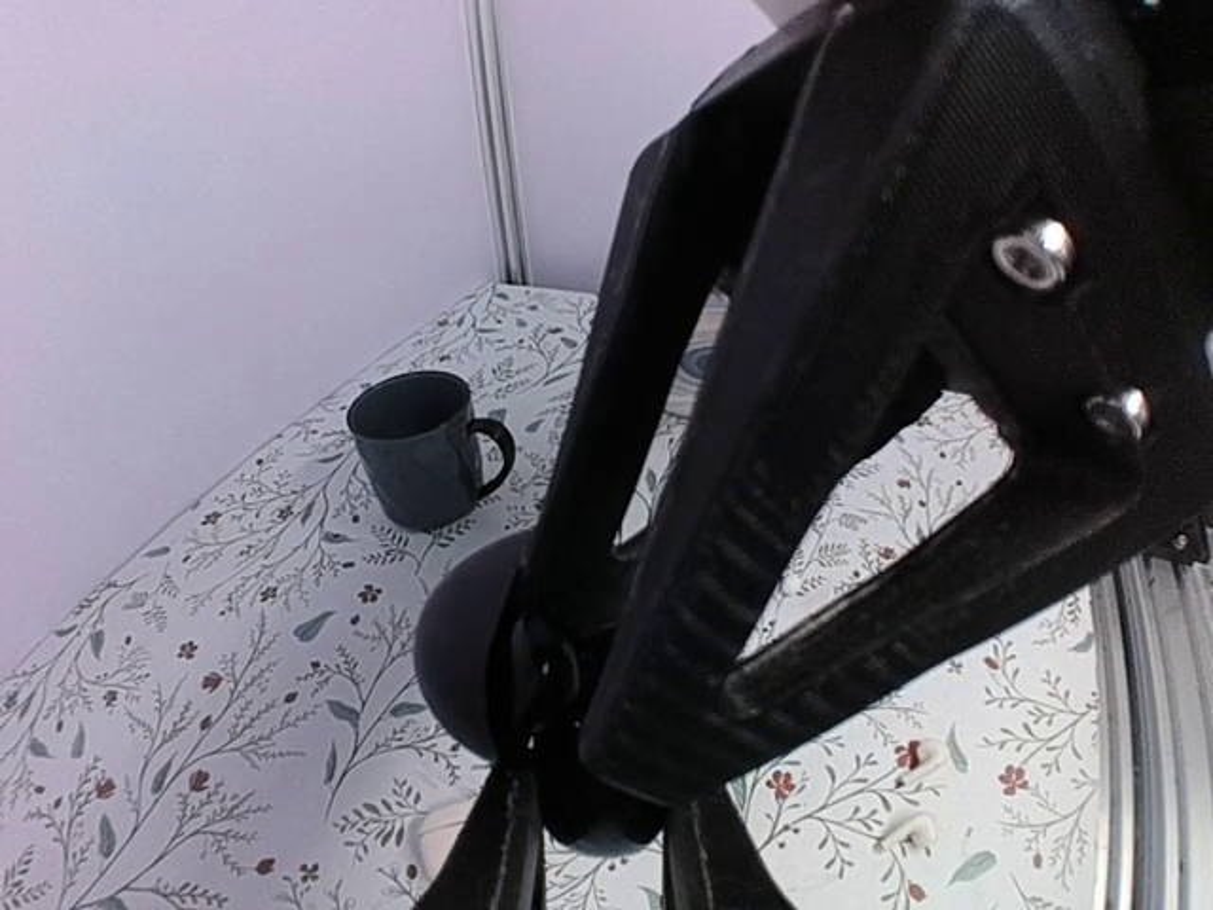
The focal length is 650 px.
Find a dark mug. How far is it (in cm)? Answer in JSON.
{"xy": [421, 446], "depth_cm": 41.2}
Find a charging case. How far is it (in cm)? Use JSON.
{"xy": [455, 645], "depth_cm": 8.6}
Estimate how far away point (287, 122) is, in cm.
49.6
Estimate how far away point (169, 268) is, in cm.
43.3
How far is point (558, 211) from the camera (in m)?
0.80
